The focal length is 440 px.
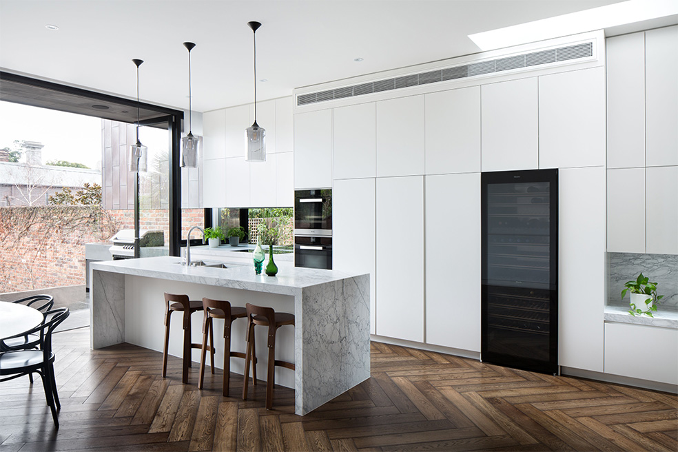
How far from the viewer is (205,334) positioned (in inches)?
135

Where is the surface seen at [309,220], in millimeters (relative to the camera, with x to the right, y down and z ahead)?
(-342, -60, 5094)

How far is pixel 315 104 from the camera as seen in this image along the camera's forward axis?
4984 millimetres

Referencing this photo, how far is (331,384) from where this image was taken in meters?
3.18

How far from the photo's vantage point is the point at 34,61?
4168 millimetres

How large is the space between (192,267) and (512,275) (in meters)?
2.86

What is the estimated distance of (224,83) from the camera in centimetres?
491

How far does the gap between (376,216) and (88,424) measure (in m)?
3.02

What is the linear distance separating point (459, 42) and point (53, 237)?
19.6 feet

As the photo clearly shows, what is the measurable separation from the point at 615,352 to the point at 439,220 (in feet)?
5.80

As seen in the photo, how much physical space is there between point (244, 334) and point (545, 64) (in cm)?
340

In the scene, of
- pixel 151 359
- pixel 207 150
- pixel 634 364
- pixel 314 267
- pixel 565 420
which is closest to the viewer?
pixel 565 420

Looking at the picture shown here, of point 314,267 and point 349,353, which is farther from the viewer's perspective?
point 314,267

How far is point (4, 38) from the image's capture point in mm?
3605

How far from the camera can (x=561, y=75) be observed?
3.61 metres

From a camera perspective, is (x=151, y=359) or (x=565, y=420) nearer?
(x=565, y=420)

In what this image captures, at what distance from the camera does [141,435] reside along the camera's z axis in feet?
8.64

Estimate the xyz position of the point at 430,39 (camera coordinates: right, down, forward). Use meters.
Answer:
(0.77, -1.58, 3.70)

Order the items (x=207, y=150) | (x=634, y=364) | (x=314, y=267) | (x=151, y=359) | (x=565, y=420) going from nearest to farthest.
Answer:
(x=565, y=420)
(x=634, y=364)
(x=151, y=359)
(x=314, y=267)
(x=207, y=150)

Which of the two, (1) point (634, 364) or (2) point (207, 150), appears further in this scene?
(2) point (207, 150)

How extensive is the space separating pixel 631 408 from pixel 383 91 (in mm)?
3435

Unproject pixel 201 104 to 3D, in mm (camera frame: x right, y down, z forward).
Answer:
(-1844, -1631, 5848)

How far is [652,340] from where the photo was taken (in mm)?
3293
